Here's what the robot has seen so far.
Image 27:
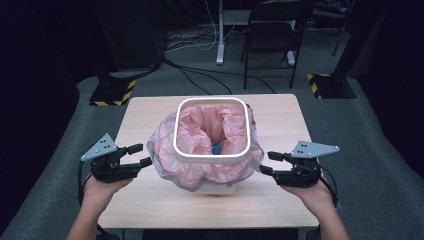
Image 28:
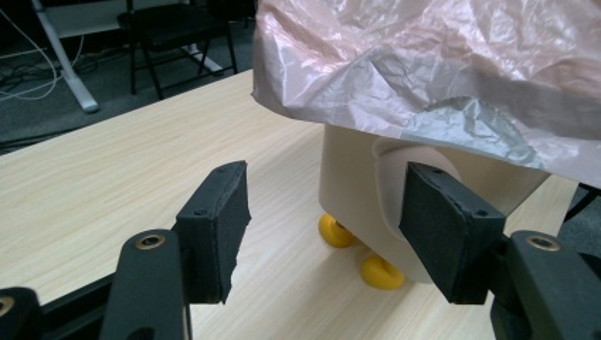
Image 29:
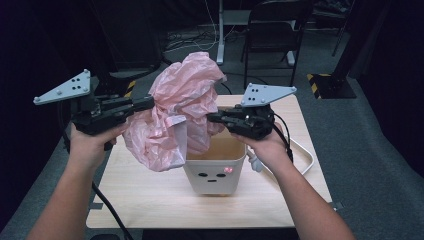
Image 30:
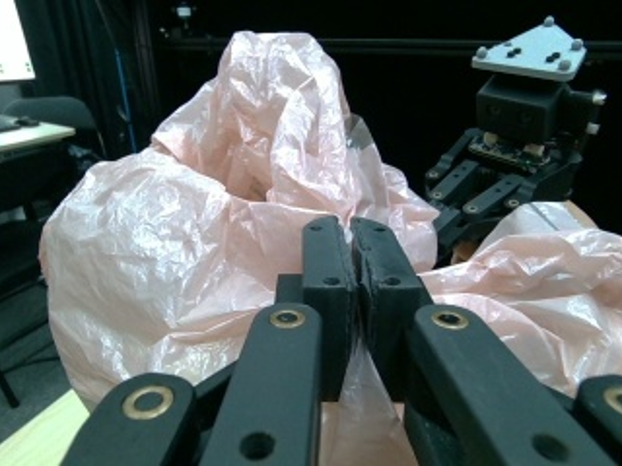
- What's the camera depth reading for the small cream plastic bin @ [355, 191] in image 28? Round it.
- 25 centimeters
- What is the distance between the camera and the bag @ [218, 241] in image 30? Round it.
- 14 centimeters
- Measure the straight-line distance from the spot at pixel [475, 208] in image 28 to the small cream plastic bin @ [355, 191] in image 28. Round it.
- 18 centimeters
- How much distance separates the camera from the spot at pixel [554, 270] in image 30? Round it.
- 12 centimeters
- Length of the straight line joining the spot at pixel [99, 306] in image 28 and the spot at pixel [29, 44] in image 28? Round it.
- 238 centimeters
